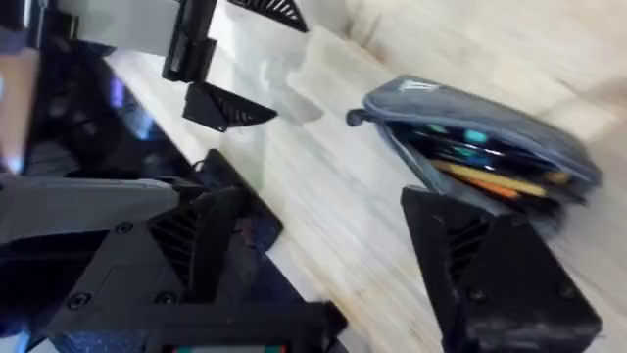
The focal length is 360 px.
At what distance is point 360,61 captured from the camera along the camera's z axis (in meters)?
0.46

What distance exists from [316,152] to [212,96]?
17.7cm

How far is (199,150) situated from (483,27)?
0.51m

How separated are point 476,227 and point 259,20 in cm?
50.0

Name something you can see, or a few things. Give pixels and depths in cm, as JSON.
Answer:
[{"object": "bag", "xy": [490, 147], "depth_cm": 35.8}]

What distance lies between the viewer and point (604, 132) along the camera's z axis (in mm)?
334

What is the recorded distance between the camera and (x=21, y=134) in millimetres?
1294

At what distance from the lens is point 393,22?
42.9 centimetres

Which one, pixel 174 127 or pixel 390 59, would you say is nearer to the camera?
pixel 390 59

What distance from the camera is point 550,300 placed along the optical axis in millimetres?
103

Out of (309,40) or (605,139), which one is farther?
(309,40)

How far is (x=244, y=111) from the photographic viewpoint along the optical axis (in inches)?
16.43

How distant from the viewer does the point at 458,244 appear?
0.441 feet

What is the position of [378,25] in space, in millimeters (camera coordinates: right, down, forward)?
(74, -178, 440)

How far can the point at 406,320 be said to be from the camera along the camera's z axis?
1.582 feet

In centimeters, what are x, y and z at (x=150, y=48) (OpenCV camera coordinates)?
(-16.5, -12.1, 35.3)

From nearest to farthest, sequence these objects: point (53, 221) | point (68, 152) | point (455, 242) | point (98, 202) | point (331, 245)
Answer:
1. point (455, 242)
2. point (53, 221)
3. point (98, 202)
4. point (331, 245)
5. point (68, 152)

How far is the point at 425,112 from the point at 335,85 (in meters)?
0.18
